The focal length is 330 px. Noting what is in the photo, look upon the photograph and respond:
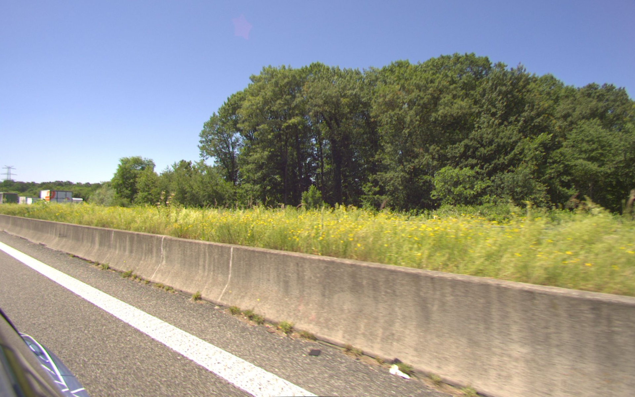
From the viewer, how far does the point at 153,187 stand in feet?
210

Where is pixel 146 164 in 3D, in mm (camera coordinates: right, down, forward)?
(-38332, -7431, 76189)

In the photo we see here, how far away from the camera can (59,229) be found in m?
10.4

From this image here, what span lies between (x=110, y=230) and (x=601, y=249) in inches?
342

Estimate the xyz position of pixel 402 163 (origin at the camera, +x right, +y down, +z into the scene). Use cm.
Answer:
(1289, -472, 4712)

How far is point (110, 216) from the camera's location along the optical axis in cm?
1074

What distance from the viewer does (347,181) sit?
221ft

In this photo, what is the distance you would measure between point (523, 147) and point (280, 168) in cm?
3626

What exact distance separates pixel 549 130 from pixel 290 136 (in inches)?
1516

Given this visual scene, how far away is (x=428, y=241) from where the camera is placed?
3879 mm

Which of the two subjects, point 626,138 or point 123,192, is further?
point 123,192

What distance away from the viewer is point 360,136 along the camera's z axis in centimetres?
5196

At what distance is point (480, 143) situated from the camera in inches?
1496

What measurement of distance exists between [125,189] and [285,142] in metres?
39.7

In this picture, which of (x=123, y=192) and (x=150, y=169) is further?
(x=123, y=192)

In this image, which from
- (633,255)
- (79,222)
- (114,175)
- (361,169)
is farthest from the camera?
(114,175)

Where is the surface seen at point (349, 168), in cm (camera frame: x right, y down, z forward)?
(620, -460, 5497)

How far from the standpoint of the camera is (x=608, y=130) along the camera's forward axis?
122 feet

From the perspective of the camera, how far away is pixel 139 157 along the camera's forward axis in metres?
75.3

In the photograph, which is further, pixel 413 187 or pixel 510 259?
pixel 413 187

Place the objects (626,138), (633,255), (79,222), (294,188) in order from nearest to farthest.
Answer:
(633,255) < (79,222) < (626,138) < (294,188)

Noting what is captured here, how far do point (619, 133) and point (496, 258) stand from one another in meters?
47.4

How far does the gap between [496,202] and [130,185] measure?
69997 millimetres
